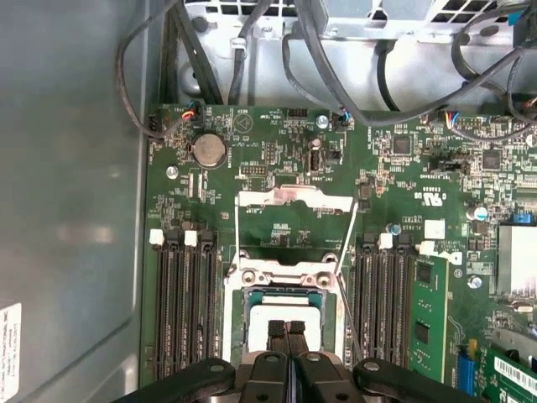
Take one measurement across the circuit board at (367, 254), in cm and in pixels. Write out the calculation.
True size ≈ 22.6 cm
Endpoints: (145, 246), (500, 259)
Size in pixels = √((500 - 145)² + (259 - 246)²) = 355 px
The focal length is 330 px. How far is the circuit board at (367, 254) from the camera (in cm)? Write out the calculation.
Depth = focal length × true size / size in pixels = 330 × 22.6 / 355 = 21.0 cm
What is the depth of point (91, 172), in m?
0.151
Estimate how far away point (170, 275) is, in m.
0.208
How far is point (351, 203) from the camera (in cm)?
20.9
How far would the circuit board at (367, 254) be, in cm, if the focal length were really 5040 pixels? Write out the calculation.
Depth = focal length × true size / size in pixels = 5040 × 22.6 / 355 = 320.9 cm
